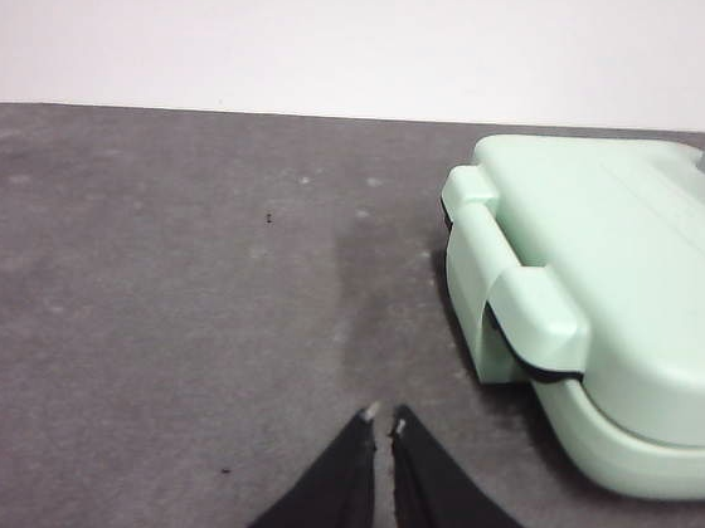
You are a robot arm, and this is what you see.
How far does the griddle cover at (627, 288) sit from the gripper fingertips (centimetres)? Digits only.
15.2
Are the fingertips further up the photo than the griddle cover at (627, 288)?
no
